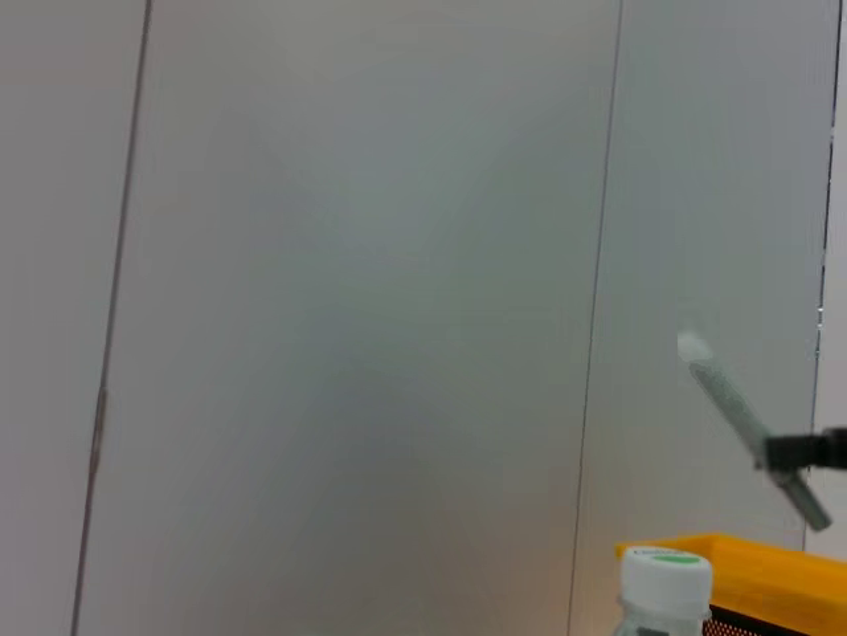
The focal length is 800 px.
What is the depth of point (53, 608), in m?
0.43
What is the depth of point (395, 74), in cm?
55.3
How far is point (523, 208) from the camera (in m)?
0.63
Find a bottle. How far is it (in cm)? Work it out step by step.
Location: (666, 583)
Opposite edges: (621, 591), (710, 591)
Apparent span = 710 − 621 = 89 px
Physical span ≈ 3.1 cm
Distance = focal length × physical span / apparent span = 800 × 3.1 / 89 = 27.9 cm
